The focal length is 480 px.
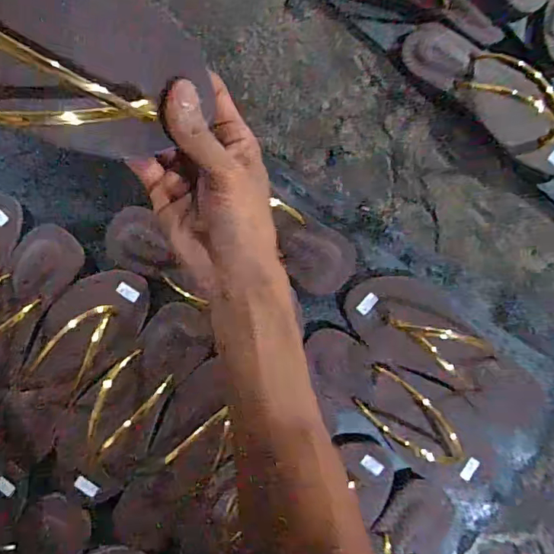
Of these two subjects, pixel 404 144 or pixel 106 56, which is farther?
pixel 404 144

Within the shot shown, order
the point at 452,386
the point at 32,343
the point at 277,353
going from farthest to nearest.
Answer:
the point at 452,386 → the point at 32,343 → the point at 277,353

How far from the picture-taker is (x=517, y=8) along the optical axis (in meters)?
0.60

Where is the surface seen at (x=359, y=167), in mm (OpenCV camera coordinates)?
(91, -130, 584)

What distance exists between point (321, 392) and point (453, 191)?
0.914 feet

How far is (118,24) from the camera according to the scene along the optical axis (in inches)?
20.80

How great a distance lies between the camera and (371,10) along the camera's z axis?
0.58 m

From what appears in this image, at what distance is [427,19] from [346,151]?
0.18 meters

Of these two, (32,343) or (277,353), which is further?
(32,343)

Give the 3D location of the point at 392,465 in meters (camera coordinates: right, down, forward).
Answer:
(0.120, 0.204, 0.572)

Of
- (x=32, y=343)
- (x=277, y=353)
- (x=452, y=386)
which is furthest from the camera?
(x=452, y=386)

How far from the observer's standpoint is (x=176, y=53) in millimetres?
545

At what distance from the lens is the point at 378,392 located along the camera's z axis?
0.56 m

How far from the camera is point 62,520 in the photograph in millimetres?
506

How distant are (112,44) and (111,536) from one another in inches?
21.79

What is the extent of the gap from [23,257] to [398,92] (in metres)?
0.47

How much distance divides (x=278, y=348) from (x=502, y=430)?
365mm

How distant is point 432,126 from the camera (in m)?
0.59

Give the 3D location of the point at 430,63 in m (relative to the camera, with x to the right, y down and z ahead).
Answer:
(0.172, -0.250, 0.586)

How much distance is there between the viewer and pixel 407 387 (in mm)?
559

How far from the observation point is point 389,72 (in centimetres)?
58.9

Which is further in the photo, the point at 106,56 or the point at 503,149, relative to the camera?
the point at 503,149

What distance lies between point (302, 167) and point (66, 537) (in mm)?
486
